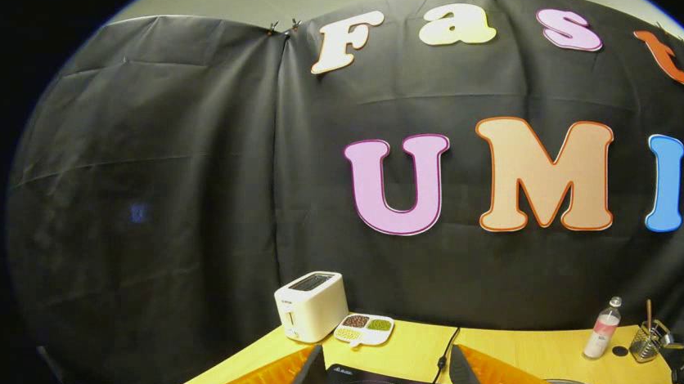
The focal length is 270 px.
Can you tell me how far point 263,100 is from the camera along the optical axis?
0.954m

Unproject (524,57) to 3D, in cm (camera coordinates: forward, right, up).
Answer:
(49.5, 45.4, 45.3)

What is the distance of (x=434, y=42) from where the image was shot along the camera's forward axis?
643 mm

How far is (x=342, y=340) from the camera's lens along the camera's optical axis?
598 mm

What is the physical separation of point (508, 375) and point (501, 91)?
2.282 ft

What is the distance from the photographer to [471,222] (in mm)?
588

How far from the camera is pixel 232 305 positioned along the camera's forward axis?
764mm

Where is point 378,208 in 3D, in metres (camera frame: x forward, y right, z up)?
(0.729, 0.102, -0.053)

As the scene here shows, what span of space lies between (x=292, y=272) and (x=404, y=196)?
520 millimetres

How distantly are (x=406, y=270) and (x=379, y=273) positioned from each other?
0.088 metres

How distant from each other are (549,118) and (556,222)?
0.297 meters

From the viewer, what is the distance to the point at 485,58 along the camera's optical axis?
0.561 metres

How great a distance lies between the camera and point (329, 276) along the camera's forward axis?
75.6 cm

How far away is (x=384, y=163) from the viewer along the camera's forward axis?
720 millimetres

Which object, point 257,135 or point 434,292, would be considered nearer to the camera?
point 434,292

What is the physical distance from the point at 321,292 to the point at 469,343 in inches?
16.72

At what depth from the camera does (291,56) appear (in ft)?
3.182

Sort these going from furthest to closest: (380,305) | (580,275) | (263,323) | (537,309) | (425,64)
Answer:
(263,323), (380,305), (425,64), (537,309), (580,275)

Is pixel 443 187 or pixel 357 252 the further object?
pixel 357 252

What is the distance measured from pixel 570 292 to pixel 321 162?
0.862 metres

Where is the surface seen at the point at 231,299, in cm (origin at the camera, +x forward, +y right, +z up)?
(76.4, -39.5, -38.7)

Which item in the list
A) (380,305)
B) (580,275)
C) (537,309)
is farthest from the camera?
(380,305)

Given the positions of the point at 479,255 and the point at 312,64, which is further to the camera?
the point at 312,64
